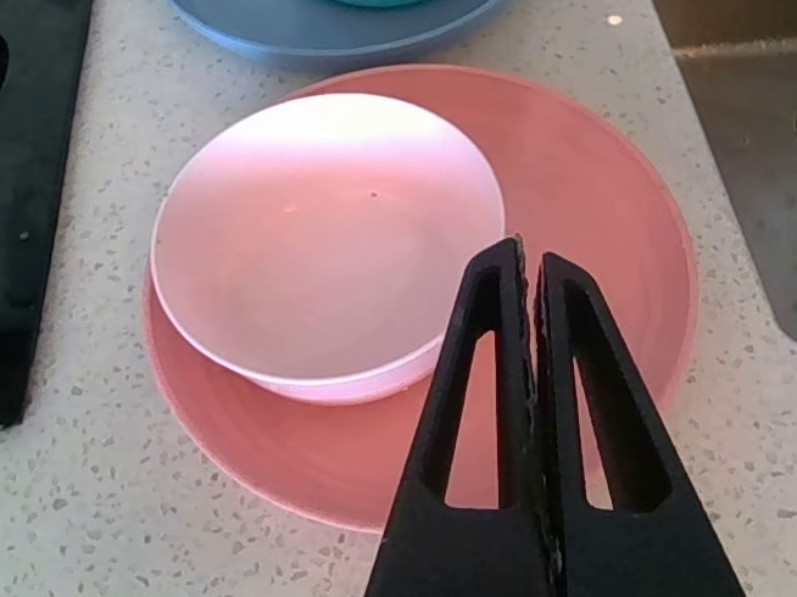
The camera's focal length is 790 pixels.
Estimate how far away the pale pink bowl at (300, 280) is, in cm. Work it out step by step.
True span ≈ 12.1 cm
Endpoints: (249, 378), (396, 100)
Apparent span = √((396 − 249)² + (378 − 100)²) = 314 px
Distance = focal length × true span / apparent span = 790 × 12.1 / 314 = 30.4 cm
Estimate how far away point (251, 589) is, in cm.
27.5
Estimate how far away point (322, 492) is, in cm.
27.3
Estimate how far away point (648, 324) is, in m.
0.299
